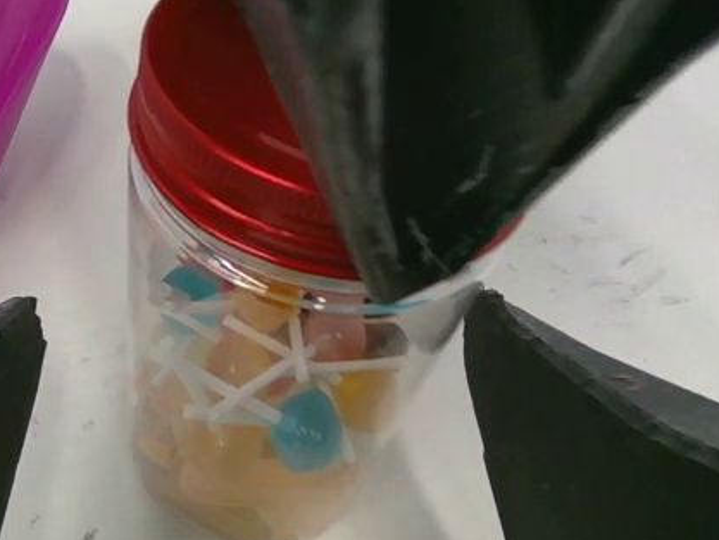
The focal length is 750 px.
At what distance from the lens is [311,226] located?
91 millimetres

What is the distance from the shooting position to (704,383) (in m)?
0.254

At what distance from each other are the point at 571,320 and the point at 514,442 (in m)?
0.137

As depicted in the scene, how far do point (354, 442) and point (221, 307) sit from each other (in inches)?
1.95

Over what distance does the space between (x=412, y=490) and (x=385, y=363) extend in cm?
9.2

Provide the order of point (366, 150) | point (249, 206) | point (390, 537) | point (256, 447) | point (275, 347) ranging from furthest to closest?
1. point (390, 537)
2. point (256, 447)
3. point (275, 347)
4. point (249, 206)
5. point (366, 150)

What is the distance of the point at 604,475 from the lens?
97 millimetres

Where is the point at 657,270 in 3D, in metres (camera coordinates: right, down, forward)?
(0.105, -0.001, 0.283)

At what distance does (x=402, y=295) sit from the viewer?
92mm

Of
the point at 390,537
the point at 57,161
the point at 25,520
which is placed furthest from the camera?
the point at 57,161

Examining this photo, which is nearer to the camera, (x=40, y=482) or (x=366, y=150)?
(x=366, y=150)

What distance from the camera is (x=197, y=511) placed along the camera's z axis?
0.576 feet

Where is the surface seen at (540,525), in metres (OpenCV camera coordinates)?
(0.026, 0.038, 0.118)

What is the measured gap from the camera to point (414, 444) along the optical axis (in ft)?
0.699

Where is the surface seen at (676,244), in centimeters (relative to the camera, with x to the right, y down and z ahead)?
(11.7, -1.0, 29.5)

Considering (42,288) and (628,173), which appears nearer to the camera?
(42,288)

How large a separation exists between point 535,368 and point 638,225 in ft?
0.648

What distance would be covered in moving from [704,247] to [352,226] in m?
0.257

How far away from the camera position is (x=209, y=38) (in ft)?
0.321

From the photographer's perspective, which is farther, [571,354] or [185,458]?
[185,458]

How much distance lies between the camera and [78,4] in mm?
304

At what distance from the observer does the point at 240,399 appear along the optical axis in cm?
12.7
